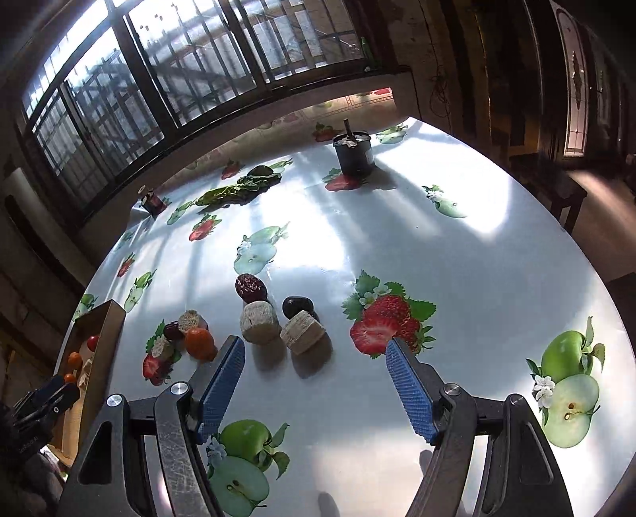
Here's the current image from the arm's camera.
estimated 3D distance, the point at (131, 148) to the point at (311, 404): 1.823 meters
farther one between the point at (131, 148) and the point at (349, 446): the point at (131, 148)
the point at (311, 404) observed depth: 0.167 meters
